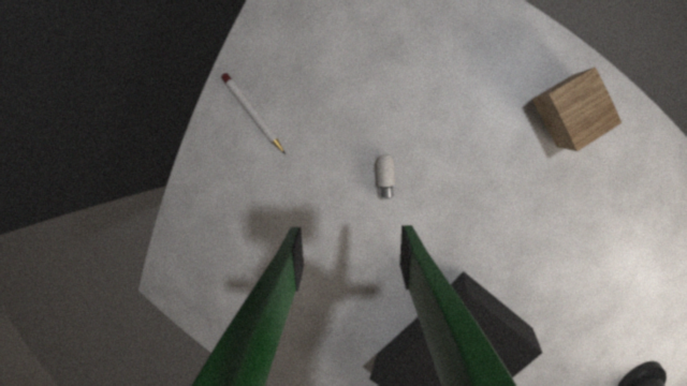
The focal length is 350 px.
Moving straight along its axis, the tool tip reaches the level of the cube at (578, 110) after 4.9 in.
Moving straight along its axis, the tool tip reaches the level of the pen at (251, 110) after 9.9 in.
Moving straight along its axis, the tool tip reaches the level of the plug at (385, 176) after 7.7 in.
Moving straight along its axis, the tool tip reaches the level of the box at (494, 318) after 4.5 in.
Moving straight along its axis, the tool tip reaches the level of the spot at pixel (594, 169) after 6.3 in.
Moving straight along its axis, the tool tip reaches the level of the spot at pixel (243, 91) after 10.5 in.
